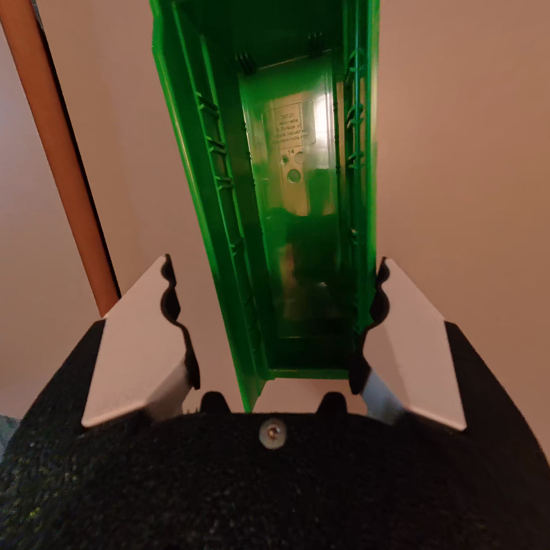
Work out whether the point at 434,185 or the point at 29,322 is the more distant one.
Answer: point at 29,322
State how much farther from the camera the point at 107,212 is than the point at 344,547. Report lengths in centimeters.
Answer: 22.7
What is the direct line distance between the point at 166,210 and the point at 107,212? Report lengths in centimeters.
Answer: 7.5
